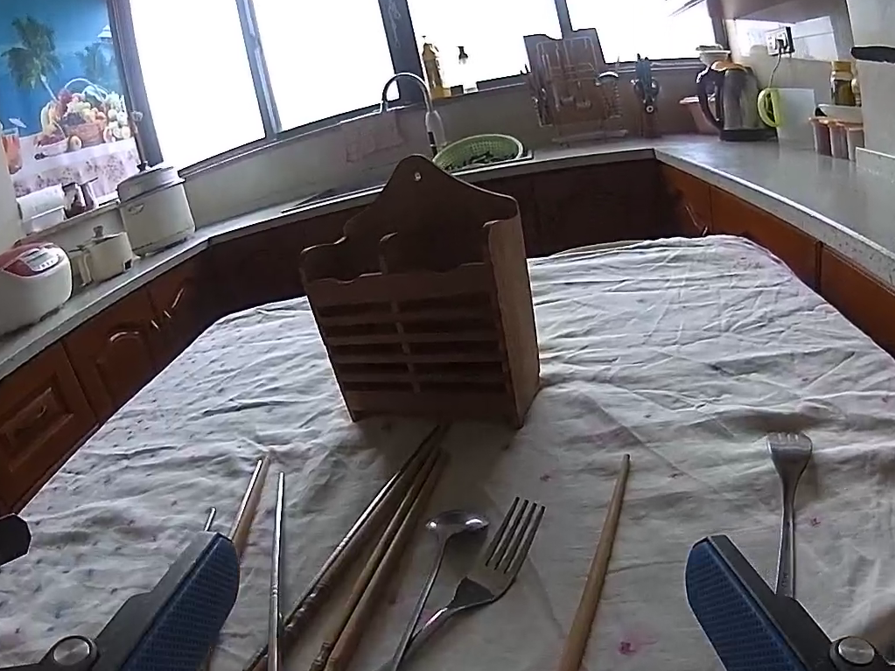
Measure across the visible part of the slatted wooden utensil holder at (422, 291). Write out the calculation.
Actual span ~ 19.1 cm
Opposite edges: (400, 162), (433, 417)
Span in the image = sqrt((433 - 400)**2 + (417 - 162)**2) = 257 px
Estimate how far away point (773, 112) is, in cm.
106.7
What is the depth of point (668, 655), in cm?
18.9
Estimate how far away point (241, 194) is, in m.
2.12
